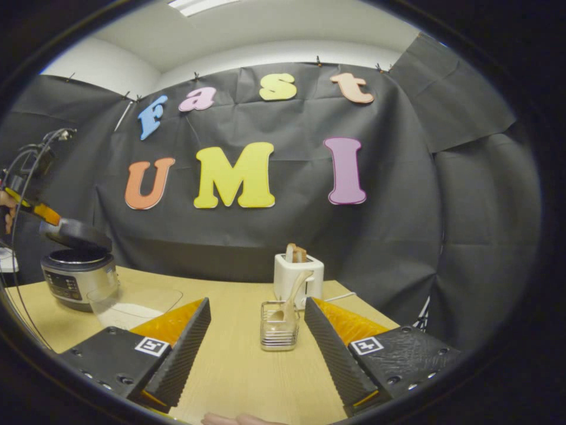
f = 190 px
Query: Give me the range from the camera to the holder at [279, 332]. Reply in plain English.
Result: Approximately 0.305m.
Query: How far from the camera would you say the spoon at [290, 298] is? Reply in plain English.
Result: I'd say 0.373m.
Query: What is the depth value of pixel [257, 95]? Reply in plain English.
Result: Somewhere near 0.811m.
Query: How far does pixel [329, 238] lie from the point of view of this shot? Reply in plain English.
Result: About 0.731m.
Query: Please tell me the depth of pixel [251, 341] as seen from the camera. Reply in plain English.
Result: Roughly 0.322m.
